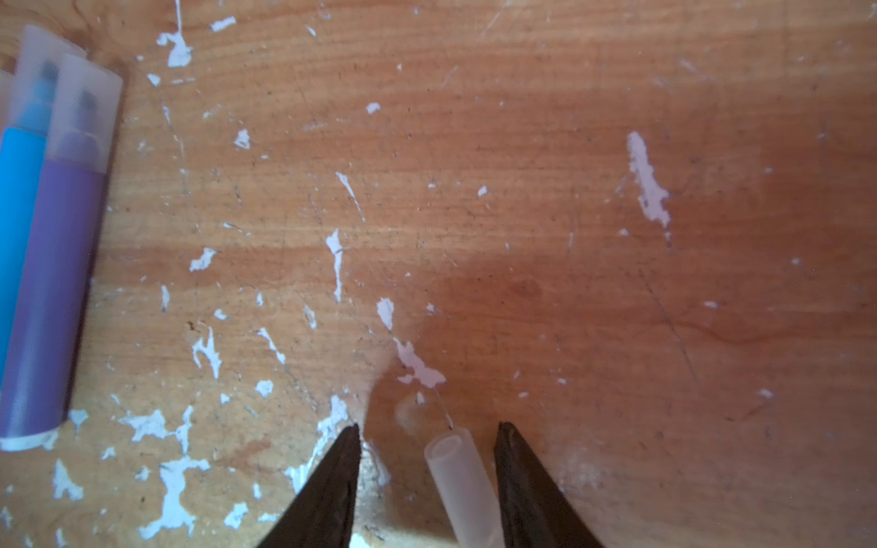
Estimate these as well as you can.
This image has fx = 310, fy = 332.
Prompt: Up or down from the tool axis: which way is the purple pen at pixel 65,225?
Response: up

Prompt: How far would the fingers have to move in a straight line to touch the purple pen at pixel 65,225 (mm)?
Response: 145

